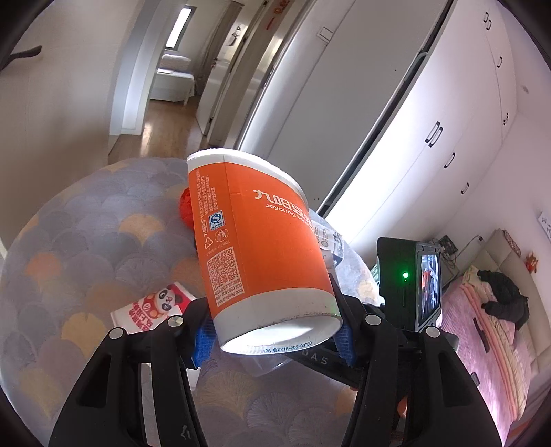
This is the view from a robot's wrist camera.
The real-world width of the big orange paper cup is close to 5.8 centimeters.
